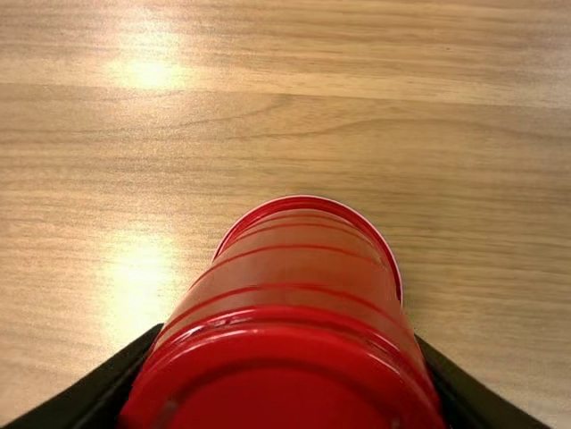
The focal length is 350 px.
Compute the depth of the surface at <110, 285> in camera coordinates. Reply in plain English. The surface at <110, 285> sits about 179 millimeters away.
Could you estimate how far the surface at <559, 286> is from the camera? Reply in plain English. Around 160 millimeters.
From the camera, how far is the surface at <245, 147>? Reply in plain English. Close to 168 millimeters.
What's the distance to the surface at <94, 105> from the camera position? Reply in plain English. The surface at <94, 105> sits about 173 millimeters away.
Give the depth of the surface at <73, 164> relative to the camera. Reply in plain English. About 176 millimeters.
